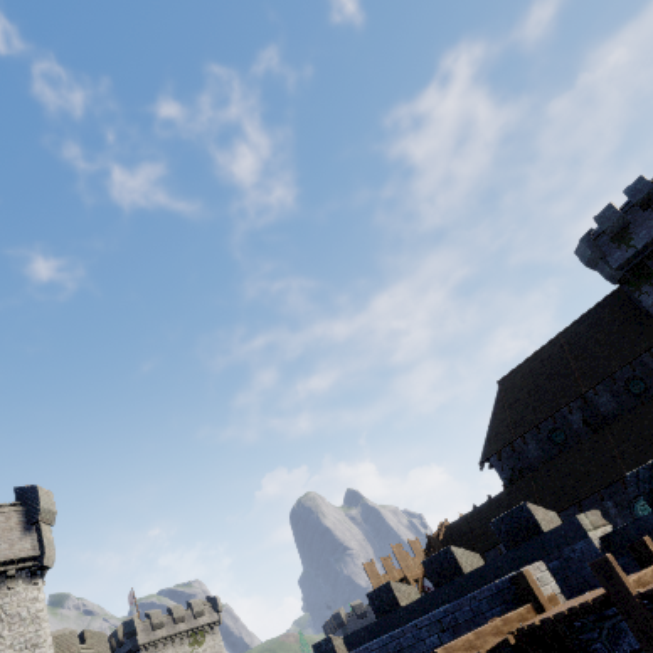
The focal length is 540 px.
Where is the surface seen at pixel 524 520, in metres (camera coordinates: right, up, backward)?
(5.52, -5.57, -14.95)

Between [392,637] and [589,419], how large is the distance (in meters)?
29.3

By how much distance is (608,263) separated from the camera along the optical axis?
122 ft

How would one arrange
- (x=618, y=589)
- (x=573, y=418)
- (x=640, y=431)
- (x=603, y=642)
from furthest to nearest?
(x=573, y=418)
(x=640, y=431)
(x=603, y=642)
(x=618, y=589)

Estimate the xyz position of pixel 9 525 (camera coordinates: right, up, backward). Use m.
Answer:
(-14.91, -9.45, -23.33)

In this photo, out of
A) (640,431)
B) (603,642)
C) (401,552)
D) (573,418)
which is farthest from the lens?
(573,418)

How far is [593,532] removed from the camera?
13.4m

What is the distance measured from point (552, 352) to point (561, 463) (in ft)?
30.1

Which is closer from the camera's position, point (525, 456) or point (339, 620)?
point (525, 456)

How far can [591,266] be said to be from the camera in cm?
3830

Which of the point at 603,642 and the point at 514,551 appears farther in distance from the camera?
the point at 514,551

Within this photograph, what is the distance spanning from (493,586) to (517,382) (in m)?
34.4

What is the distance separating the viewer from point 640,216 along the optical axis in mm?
36201

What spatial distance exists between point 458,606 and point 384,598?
24.6 ft

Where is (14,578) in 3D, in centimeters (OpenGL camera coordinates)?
(-1411, -1142, -2215)

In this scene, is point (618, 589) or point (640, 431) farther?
point (640, 431)

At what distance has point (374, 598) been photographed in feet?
60.2

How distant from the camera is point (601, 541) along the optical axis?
13.2 m

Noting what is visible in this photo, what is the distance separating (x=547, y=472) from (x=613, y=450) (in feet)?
15.4

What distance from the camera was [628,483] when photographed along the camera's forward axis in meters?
32.1

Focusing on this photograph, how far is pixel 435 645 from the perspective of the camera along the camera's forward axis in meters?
11.7

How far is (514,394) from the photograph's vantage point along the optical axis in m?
42.9

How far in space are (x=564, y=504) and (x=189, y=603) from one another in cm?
4353
